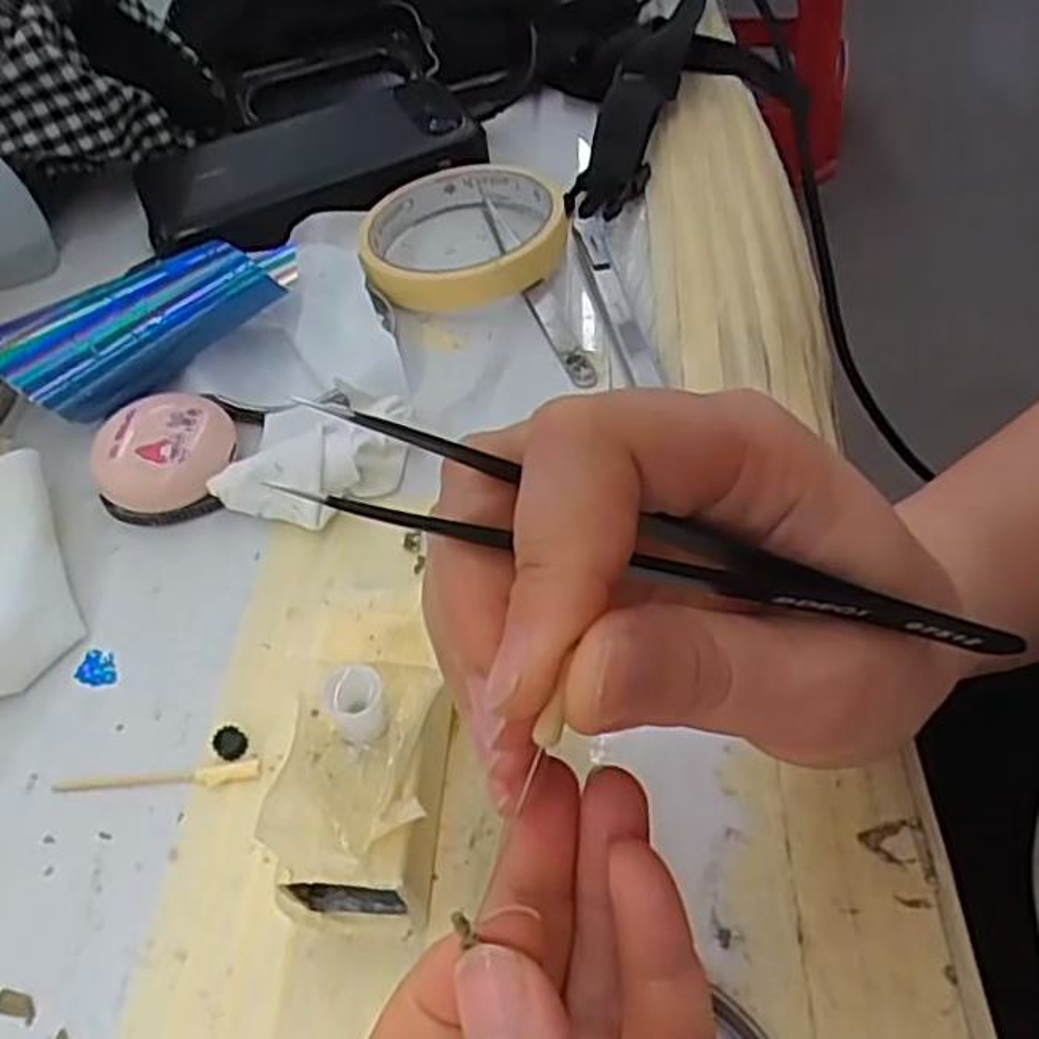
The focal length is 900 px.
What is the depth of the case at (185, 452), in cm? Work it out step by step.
Opposite edges: (101, 426), (262, 426)
Real span ≈ 5.7 cm
Span in pixels = 262 - 101 = 161 px
Distance from the camera = focal length · real span / span in pixels = 900 · 5.7 / 161 = 31.9 cm
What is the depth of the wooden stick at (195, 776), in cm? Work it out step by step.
Opposite edges: (59, 792), (261, 769)
Real span ≈ 5.7 cm
Span in pixels = √((261 - 59)² + (792 - 769)²) = 203 px
Distance from the camera = focal length · real span / span in pixels = 900 · 5.7 / 203 = 25.3 cm
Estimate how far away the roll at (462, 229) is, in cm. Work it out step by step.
Opposite edges: (363, 268), (565, 207)
Real span ≈ 9.0 cm
Span in pixels = √((565 - 363)² + (268 - 207)²) = 211 px
Distance from the camera = focal length · real span / span in pixels = 900 · 9.0 / 211 = 38.4 cm
